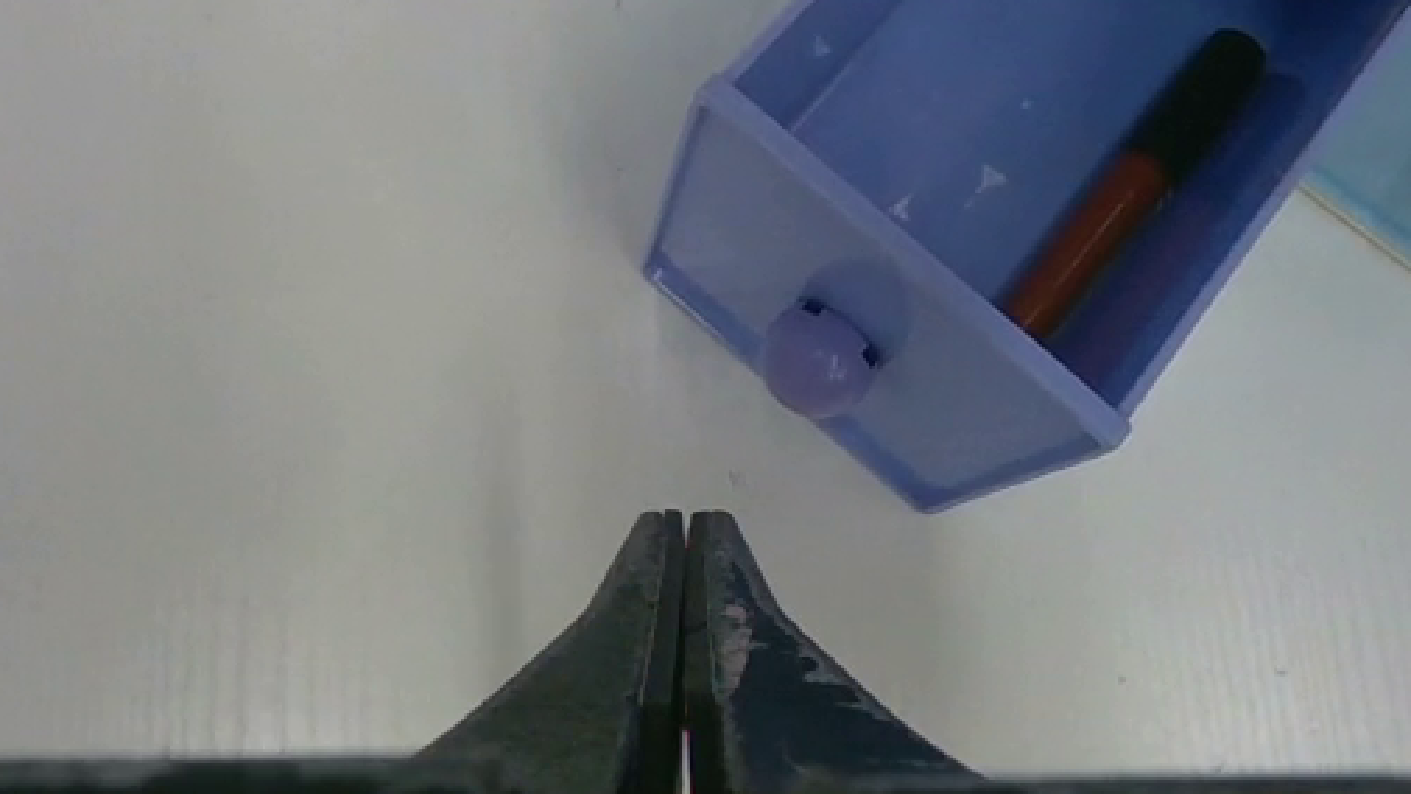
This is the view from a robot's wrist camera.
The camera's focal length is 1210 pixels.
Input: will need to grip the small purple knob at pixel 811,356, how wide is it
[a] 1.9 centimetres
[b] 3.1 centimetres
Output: [a] 1.9 centimetres
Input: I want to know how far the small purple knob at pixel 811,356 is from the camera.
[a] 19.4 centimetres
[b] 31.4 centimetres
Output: [a] 19.4 centimetres
